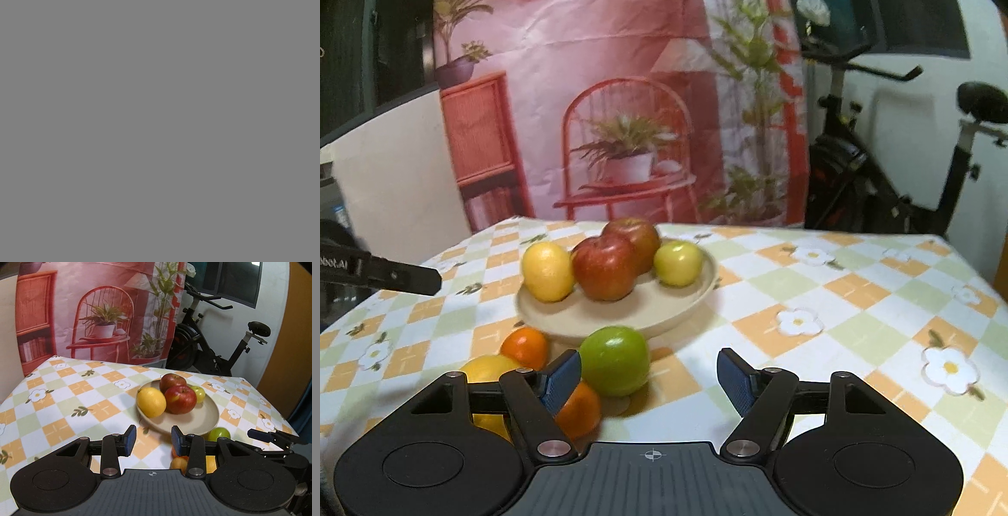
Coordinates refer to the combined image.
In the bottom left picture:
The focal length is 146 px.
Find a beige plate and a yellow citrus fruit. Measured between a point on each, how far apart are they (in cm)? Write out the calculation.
Beige plate: at (195, 424), depth ~ 30.3 cm
Yellow citrus fruit: at (151, 402), depth ~ 27.2 cm
Gap in the image plane ~ 10.8 cm
Depth gap = 30.3 - 27.2 = 3.1 cm
Distance = sqrt(gap in the image plane**2 + depth gap**2) = sqrt(10.8**2 + 3.1**2) = 11.2 cm
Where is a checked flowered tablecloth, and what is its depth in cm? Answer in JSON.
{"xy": [88, 403], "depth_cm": 30.6}
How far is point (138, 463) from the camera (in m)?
0.21
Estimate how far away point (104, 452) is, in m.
0.08
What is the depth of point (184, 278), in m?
0.96
